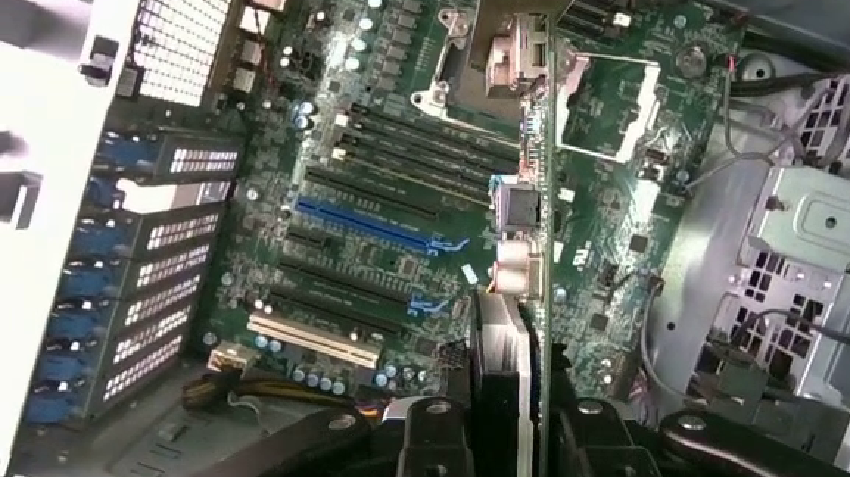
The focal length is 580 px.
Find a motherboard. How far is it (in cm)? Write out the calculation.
Location: (385, 189)
Endpoints: (219, 104), (669, 245)
Span in pixels = √((669 - 219)² + (245 - 104)²) = 472 px
Actual span ≈ 30.2 cm
Distance = focal length × actual span / span in pixels = 580 × 30.2 / 472 = 37.1 cm
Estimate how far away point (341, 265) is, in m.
0.378
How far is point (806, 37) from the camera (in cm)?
37.7
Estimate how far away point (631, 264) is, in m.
0.384
